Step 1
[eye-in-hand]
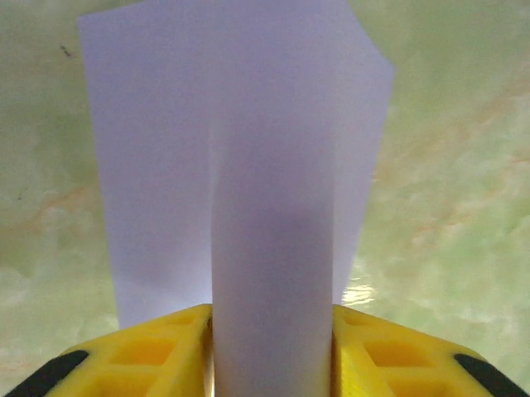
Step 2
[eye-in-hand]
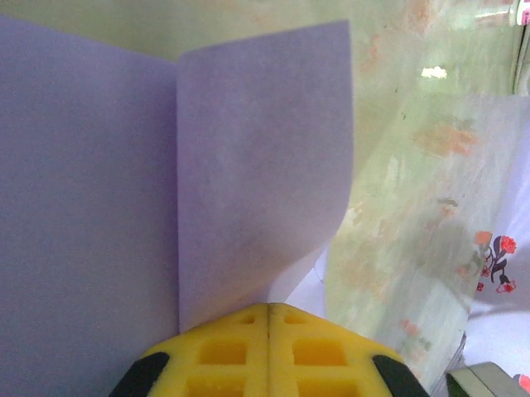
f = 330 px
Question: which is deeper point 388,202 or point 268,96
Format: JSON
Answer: {"answer": "point 388,202"}

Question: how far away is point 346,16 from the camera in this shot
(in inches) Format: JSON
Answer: {"answer_in": 3.7}

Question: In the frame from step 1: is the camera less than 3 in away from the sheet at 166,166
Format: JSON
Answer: {"answer": false}

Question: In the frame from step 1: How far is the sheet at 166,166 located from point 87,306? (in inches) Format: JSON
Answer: {"answer_in": 2.5}

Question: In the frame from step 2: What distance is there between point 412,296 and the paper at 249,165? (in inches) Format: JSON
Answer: {"answer_in": 8.0}

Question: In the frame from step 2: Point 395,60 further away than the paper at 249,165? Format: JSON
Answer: {"answer": true}

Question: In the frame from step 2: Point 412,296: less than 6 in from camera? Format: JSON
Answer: {"answer": false}

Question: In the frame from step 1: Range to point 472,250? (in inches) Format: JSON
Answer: {"answer_in": 6.3}

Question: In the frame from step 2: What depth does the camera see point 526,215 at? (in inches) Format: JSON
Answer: {"answer_in": 22.3}

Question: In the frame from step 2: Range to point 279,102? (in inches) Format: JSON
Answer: {"answer_in": 2.9}

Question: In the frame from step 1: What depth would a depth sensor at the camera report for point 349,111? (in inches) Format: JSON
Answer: {"answer_in": 4.9}

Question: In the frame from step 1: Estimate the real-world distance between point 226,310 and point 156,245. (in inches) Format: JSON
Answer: {"answer_in": 2.6}

